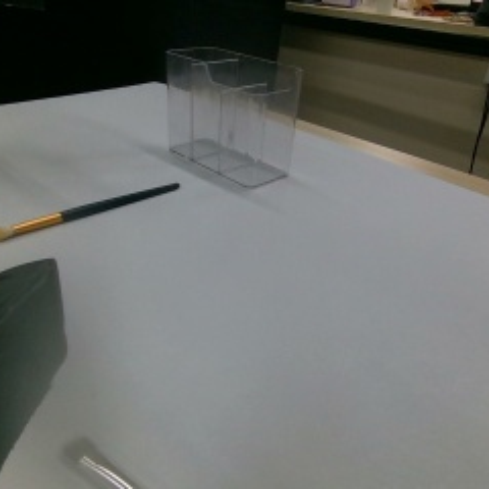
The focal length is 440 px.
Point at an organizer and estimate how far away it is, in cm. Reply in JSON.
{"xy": [233, 90], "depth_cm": 37.1}
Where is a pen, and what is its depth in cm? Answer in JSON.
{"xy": [3, 233], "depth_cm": 30.5}
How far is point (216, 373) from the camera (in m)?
0.22
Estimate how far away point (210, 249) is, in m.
0.32
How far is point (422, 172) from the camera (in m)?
0.51
